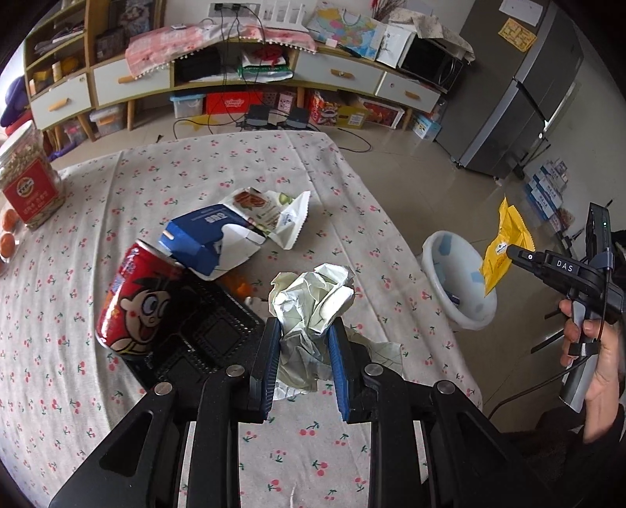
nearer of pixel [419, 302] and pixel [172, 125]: pixel [419, 302]
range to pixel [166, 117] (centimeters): 87.4
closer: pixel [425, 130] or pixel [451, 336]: pixel [451, 336]
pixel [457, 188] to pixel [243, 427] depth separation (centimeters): 100.4
